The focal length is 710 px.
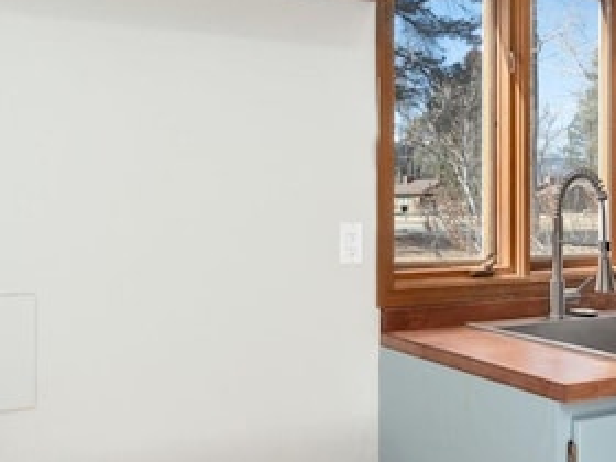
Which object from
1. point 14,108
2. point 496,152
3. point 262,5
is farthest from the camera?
point 496,152

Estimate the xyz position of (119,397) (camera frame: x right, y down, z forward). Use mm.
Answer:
(-454, 399, 1654)

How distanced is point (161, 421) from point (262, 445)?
0.95 ft

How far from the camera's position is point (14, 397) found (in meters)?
1.53

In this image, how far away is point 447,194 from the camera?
2.30 metres

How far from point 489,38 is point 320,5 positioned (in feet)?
2.38

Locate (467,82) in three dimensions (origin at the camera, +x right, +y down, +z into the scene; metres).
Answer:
(0.50, -0.48, 2.34)

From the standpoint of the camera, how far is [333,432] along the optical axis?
6.38 ft

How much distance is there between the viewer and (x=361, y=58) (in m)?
1.99

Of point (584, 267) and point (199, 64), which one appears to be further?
point (584, 267)

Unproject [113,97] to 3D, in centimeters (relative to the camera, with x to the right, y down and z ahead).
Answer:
(-46, -31, 165)

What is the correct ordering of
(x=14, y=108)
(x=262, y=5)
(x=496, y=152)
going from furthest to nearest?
(x=496, y=152), (x=262, y=5), (x=14, y=108)

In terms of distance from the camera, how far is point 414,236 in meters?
2.24

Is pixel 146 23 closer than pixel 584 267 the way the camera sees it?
Yes

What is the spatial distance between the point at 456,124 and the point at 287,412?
107 cm

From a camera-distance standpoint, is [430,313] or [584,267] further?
[584,267]

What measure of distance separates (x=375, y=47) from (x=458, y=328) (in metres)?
0.84

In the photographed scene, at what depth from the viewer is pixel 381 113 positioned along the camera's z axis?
2.02m

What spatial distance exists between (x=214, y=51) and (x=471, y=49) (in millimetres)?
966

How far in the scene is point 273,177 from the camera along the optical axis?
1.86 m

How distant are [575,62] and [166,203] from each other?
1.65 meters

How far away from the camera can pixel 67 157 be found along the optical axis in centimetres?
159

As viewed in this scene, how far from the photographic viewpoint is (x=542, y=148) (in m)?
2.50
